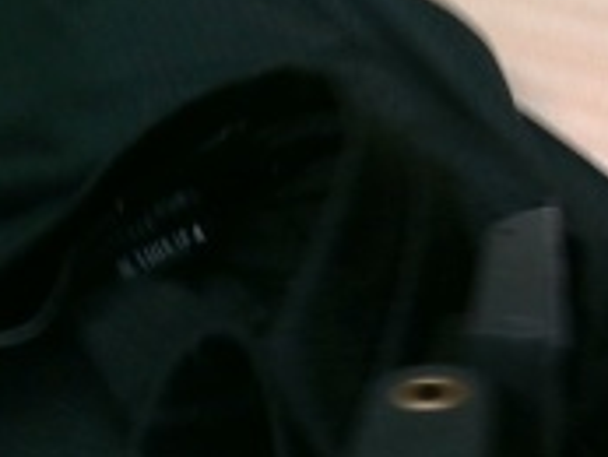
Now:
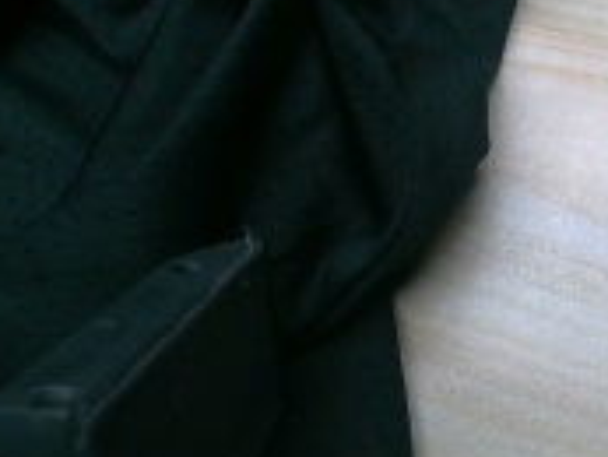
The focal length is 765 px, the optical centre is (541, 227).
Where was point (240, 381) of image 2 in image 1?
on the gripper
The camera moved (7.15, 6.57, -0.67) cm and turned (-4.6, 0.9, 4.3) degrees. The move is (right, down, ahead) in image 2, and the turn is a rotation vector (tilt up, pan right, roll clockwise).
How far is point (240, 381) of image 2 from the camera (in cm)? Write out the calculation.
In image 1: it moves with the camera, so can't triangulate
Estimated depth ≈ 8.5 cm
